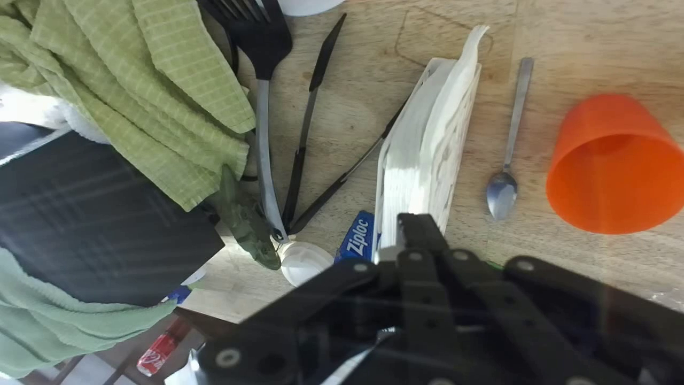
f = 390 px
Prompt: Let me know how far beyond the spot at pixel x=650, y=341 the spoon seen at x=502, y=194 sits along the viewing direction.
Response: 0.269 m

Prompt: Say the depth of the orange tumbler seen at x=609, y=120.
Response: 0.245 m

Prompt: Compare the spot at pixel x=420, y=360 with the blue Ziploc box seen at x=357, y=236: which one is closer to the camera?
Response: the spot at pixel x=420, y=360

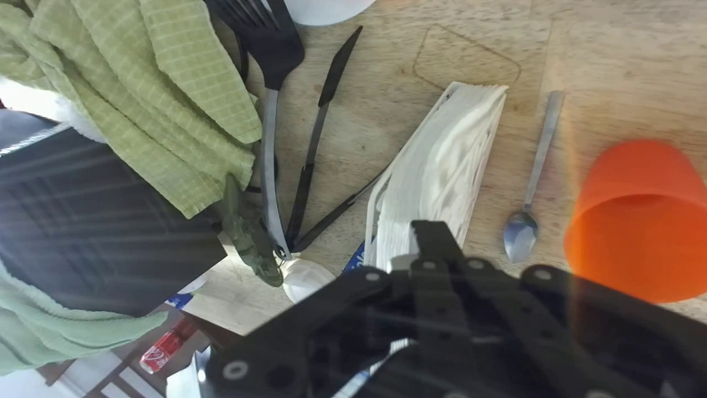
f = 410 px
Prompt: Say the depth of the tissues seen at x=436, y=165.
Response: 0.208 m

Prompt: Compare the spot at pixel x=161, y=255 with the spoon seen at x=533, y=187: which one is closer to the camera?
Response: the spoon seen at x=533, y=187

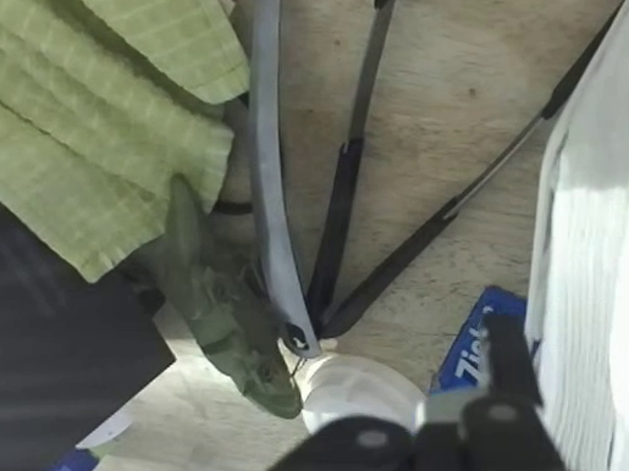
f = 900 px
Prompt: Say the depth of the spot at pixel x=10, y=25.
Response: 0.411 m

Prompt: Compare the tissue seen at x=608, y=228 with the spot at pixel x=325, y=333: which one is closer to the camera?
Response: the tissue seen at x=608, y=228

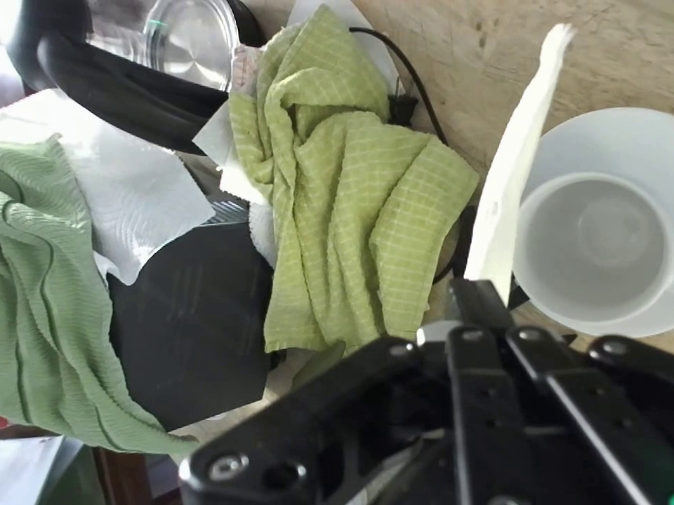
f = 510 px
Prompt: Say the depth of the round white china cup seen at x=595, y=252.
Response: 0.377 m

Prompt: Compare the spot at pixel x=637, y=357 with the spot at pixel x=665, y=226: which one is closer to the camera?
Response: the spot at pixel x=637, y=357

